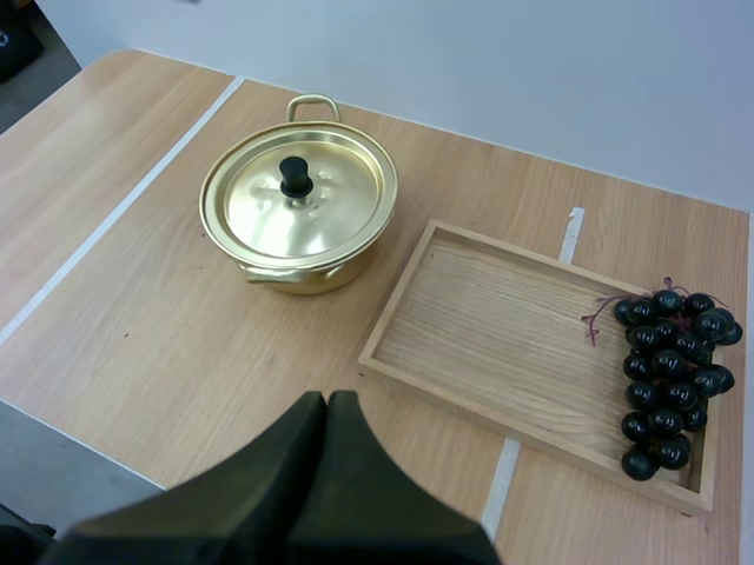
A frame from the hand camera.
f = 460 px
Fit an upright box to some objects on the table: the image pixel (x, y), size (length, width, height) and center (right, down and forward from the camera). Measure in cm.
1. gold metal pot: [301, 207], [16.6, 16.4, 10.0], [-6.5, -6.7, 41.4] cm

